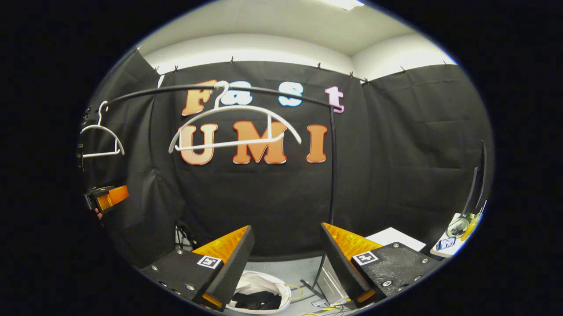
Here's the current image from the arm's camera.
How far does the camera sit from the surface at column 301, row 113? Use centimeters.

roughly 106.3 centimeters

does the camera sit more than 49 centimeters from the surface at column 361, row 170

yes

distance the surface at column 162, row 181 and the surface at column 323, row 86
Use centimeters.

roughly 163.4 centimeters

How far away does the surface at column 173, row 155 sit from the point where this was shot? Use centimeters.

roughly 88.3 centimeters

